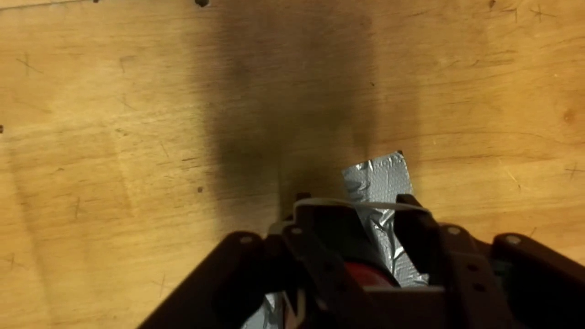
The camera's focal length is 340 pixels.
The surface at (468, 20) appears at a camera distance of 24.2 cm.
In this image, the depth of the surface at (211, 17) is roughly 23.2 cm.
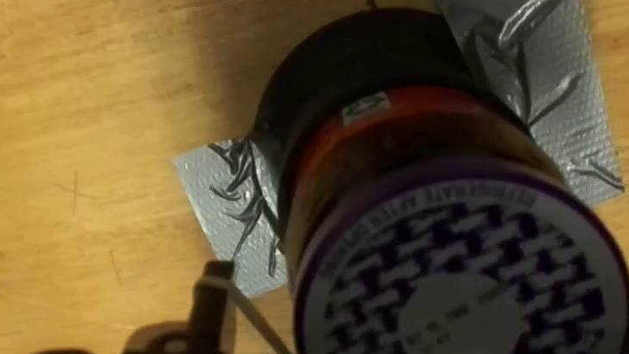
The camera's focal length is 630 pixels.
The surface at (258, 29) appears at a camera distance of 24.1 cm.
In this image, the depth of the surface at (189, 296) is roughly 27.8 cm.
